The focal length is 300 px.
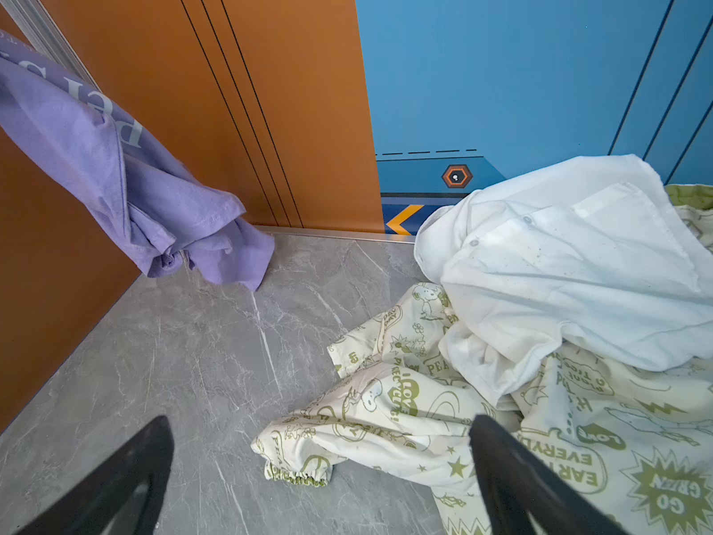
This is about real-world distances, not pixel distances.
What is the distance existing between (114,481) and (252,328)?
48.7cm

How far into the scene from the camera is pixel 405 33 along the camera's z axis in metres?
0.397

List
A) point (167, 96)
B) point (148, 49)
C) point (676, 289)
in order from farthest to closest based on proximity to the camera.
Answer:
point (167, 96) → point (148, 49) → point (676, 289)

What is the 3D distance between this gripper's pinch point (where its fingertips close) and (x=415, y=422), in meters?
0.222

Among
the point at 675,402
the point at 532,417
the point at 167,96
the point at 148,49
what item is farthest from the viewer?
the point at 167,96

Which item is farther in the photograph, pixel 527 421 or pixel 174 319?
pixel 174 319

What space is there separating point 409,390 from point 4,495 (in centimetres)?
63.3

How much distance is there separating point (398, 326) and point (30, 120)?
1.537 ft

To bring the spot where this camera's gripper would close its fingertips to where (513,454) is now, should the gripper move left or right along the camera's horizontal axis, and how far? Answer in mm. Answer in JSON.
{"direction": "right", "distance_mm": 51}

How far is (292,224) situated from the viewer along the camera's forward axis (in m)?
0.727

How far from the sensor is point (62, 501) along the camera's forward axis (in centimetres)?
5.7

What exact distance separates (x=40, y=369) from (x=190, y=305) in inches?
13.93

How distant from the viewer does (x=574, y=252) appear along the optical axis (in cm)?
42.5

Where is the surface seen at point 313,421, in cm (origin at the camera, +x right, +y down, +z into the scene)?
(-4.8, 15.4, 32.2)

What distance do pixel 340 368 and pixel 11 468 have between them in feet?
1.830

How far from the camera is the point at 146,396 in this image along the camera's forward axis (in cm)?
47.4

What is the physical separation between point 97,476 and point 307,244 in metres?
0.592

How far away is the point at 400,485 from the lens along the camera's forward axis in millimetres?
357

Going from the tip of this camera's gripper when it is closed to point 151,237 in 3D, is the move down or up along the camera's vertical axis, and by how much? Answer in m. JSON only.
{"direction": "up", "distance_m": 0.083}

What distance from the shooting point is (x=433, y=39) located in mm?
396

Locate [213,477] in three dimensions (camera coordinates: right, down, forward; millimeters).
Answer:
(-192, 261, 385)

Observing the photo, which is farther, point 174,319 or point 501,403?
point 174,319

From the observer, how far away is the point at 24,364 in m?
0.541

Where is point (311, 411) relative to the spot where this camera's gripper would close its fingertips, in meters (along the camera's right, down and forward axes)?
(-0.044, 0.113, 0.264)

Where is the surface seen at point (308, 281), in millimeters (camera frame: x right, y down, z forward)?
(-98, 24, 578)

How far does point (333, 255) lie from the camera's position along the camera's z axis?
611 mm

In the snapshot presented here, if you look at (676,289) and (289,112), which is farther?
(289,112)
